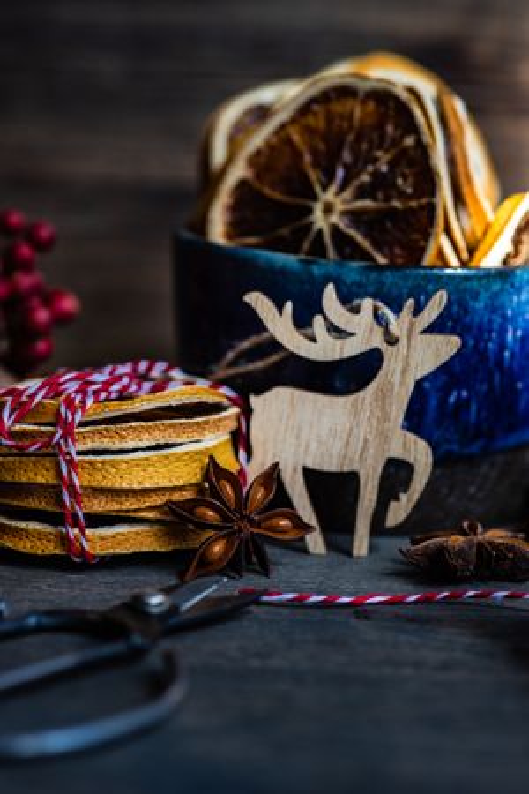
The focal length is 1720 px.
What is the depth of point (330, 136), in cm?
41.3
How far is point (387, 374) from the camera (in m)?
0.376
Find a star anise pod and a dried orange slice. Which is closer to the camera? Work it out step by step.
Star anise pod: at (237, 521), depth ≈ 37.3 cm
Dried orange slice: at (335, 177), depth ≈ 41.2 cm
Comparison: 37.3 < 41.2
Answer: star anise pod
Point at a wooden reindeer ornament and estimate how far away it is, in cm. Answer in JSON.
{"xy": [357, 411], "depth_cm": 37.9}
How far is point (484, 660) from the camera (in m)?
0.329
